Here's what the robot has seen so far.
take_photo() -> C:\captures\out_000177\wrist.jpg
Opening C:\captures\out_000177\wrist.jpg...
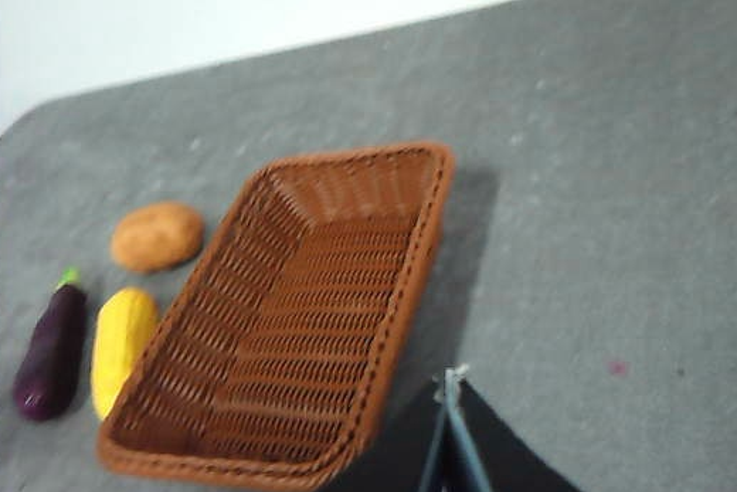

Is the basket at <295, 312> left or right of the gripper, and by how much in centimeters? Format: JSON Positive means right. {"right_cm": -12.6}
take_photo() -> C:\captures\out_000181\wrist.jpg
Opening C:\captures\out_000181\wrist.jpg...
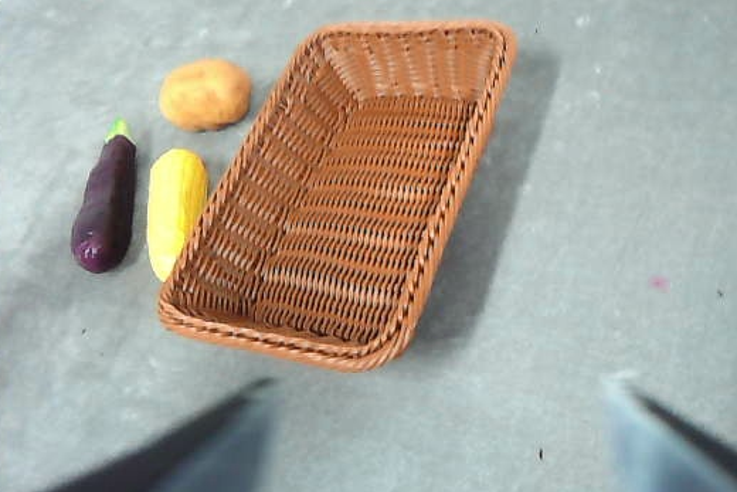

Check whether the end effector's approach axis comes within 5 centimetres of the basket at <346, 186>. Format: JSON {"value": false}
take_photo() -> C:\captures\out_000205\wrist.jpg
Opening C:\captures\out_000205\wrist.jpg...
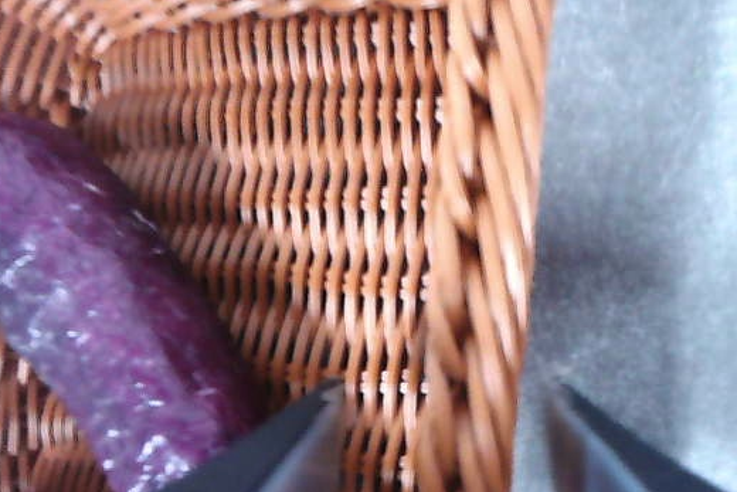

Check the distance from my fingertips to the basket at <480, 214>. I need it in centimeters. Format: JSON {"value_cm": 5.4}
